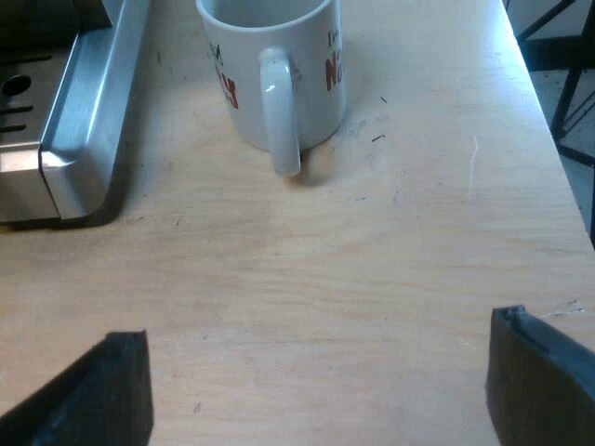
- measured depth of the white mug at (276, 70): 11.8 inches
- camera depth of point (75, 299): 12.8 inches
- point (442, 310)–the white mug at (276, 70) distance: 6.1 inches
